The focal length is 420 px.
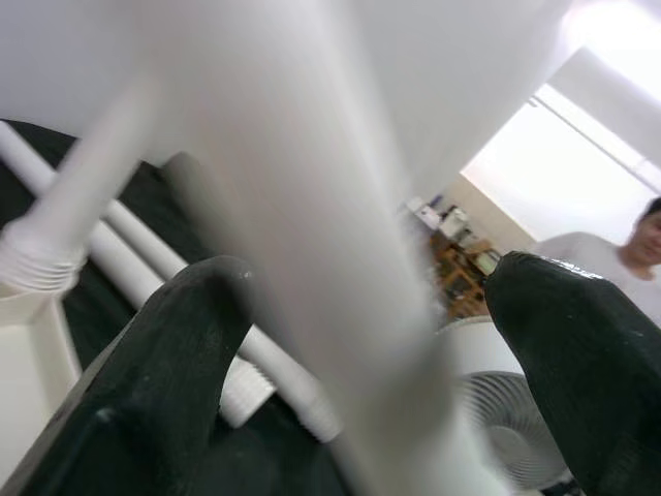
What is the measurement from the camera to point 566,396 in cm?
7.0

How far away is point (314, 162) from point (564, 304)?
51mm

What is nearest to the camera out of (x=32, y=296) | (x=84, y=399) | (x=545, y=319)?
(x=84, y=399)

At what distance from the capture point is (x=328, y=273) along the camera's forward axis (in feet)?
0.253

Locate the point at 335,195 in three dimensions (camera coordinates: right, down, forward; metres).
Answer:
(0.000, -0.009, 0.073)

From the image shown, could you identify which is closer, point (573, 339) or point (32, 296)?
point (573, 339)

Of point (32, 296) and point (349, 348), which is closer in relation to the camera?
point (349, 348)

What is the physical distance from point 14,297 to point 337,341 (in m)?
0.291

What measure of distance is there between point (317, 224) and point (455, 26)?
873 millimetres

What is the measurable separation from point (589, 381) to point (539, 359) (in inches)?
0.49

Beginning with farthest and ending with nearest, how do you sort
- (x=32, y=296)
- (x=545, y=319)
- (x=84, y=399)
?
(x=32, y=296) → (x=545, y=319) → (x=84, y=399)

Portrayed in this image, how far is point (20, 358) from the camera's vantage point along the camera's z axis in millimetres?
265

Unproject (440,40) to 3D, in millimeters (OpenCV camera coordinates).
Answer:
(201, -397, 795)

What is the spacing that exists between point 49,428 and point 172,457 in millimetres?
17

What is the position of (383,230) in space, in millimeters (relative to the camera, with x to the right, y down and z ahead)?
(9, -3, 77)

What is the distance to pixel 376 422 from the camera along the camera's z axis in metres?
0.084

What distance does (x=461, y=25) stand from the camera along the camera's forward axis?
80.6cm

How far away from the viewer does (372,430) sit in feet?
0.278

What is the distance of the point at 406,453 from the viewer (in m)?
0.085

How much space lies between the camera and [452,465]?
0.087 metres

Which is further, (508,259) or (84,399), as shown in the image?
(508,259)

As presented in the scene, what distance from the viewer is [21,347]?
0.270 meters
